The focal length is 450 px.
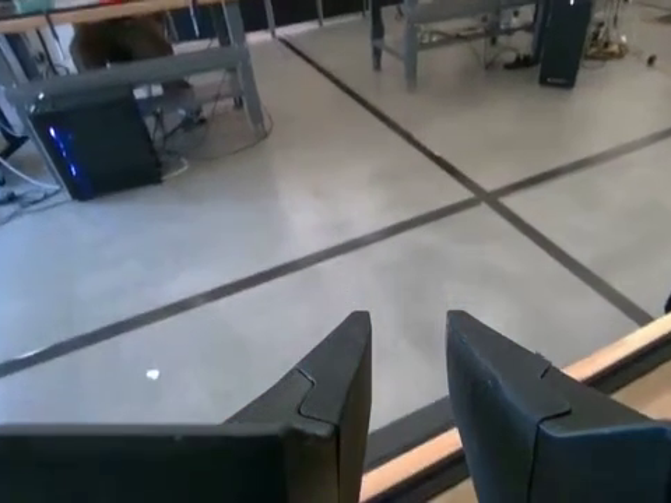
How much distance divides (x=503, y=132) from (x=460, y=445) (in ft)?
8.784

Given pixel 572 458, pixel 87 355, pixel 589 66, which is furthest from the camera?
pixel 589 66

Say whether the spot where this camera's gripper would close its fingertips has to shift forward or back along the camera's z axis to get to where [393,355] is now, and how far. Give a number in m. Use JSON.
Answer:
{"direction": "forward", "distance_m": 1.434}

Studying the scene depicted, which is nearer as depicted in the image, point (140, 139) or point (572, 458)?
point (572, 458)

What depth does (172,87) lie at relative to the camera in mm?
2966

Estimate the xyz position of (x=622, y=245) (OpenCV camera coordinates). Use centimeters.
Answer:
(122.3, -2.7, 182.7)

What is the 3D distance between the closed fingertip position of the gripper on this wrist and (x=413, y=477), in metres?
0.325

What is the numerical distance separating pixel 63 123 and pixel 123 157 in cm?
31.6

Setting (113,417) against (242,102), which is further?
(242,102)

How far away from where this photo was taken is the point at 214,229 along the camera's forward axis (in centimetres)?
226.6

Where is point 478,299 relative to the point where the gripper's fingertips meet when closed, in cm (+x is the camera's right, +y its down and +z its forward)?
(53.0, 16.4, 158.0)

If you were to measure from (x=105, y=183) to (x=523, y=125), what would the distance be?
8.267 feet

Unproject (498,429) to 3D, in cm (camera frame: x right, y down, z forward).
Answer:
(2.7, 2.9, 7.2)

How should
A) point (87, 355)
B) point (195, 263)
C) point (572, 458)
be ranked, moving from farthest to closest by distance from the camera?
1. point (195, 263)
2. point (87, 355)
3. point (572, 458)

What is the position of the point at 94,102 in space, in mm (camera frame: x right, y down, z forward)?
(-1234, -767, 2423)

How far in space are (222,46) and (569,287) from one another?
2.281 m

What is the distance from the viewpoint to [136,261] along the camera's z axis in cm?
214.1

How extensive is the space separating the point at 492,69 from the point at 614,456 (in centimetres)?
399.3

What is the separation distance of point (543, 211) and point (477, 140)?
0.786 metres

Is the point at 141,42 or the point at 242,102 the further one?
the point at 242,102

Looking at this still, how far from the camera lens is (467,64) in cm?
362.8

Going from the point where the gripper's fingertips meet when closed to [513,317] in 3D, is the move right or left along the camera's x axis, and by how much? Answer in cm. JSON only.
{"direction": "right", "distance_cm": 63.1}

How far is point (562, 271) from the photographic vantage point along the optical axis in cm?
174.6

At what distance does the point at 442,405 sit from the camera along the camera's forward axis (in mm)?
1374

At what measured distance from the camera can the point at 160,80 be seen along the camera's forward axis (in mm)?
2619

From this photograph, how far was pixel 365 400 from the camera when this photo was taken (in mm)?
87

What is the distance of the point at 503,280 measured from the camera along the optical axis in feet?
5.746
